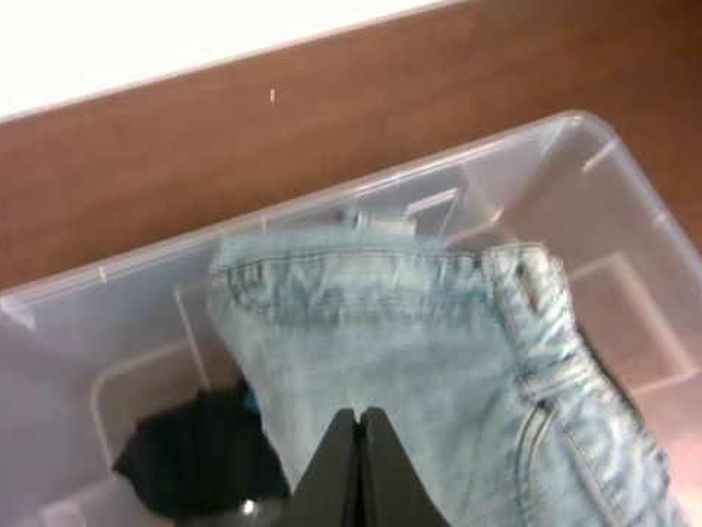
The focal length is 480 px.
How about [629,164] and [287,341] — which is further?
[629,164]

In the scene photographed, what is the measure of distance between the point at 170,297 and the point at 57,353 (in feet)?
0.22

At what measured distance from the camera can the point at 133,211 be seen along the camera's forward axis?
0.39 m

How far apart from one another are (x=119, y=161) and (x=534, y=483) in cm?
38.7

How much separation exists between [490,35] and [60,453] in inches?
21.67

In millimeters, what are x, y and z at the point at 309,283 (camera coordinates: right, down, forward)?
(-19, 9, 222)

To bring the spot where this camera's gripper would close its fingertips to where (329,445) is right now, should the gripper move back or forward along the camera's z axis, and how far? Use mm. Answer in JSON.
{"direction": "back", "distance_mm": 19}

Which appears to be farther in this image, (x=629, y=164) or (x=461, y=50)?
(x=461, y=50)

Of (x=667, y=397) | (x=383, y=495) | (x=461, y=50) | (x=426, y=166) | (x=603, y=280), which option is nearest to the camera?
(x=383, y=495)

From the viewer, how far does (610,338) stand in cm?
38.1

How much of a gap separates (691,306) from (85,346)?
0.37 metres

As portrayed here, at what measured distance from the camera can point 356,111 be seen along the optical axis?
1.514ft

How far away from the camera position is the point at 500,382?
232mm

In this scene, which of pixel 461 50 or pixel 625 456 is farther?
pixel 461 50

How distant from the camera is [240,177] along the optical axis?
0.42 metres

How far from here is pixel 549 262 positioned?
0.27 metres

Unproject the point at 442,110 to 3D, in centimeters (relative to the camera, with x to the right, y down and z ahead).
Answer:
(9.3, -15.5, 47.9)

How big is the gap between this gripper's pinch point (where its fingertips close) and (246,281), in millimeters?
140

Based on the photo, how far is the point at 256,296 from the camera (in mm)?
221

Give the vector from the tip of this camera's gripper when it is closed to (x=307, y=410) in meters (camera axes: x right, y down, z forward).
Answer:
(-0.021, 0.030, 0.112)

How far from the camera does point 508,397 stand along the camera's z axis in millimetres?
228

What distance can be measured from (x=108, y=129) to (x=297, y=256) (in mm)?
288

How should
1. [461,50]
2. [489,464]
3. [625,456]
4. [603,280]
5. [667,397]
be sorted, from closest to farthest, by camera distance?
[489,464]
[625,456]
[603,280]
[667,397]
[461,50]

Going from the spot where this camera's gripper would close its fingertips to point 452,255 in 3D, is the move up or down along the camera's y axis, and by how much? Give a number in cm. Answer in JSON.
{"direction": "up", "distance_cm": 3.8}

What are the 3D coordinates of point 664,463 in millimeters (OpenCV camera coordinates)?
(167, 106, 244)

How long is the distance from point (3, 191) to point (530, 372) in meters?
0.41

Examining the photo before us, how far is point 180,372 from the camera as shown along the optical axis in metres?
0.34
